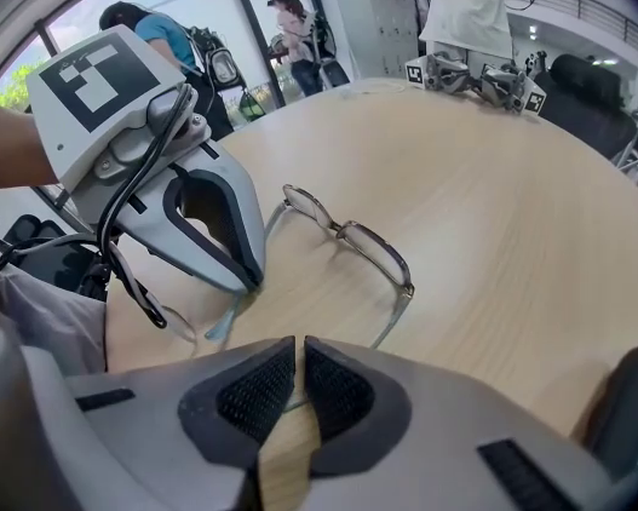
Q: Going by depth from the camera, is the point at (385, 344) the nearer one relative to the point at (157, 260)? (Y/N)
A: Y
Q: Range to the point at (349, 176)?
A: 21 centimeters
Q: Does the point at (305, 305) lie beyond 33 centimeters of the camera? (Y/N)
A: N
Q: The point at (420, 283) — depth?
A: 13 centimeters
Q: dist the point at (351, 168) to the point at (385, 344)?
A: 20 centimeters
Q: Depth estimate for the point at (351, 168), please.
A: 22 centimeters
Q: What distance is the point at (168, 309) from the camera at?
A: 15 centimeters
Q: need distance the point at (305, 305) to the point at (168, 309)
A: 15 centimeters
